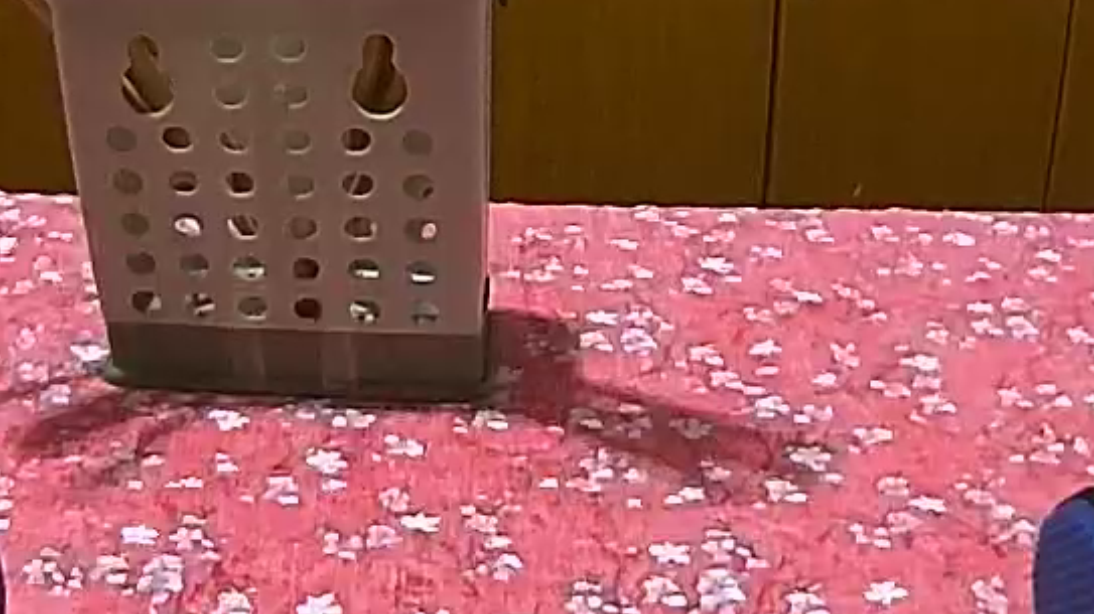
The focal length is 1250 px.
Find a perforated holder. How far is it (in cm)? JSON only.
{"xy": [283, 129], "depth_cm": 36.7}
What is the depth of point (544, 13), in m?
1.552
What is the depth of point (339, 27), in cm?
35.3
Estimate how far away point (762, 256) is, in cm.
50.2
